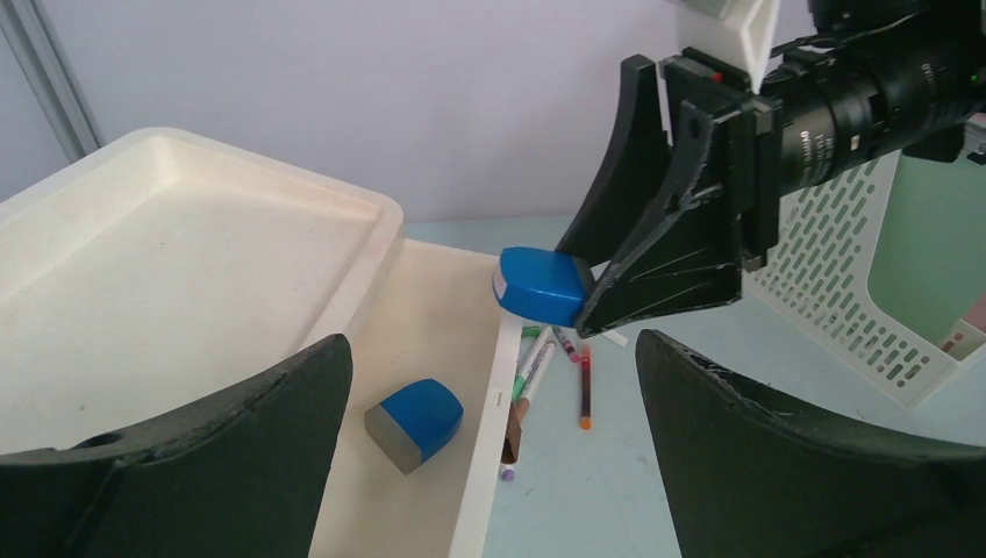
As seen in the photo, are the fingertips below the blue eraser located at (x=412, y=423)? No.
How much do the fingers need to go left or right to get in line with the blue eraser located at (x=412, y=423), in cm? 4.9 cm left.
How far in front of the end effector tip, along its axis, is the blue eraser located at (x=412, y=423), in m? 0.044 m.
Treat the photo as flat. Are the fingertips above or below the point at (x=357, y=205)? Below.
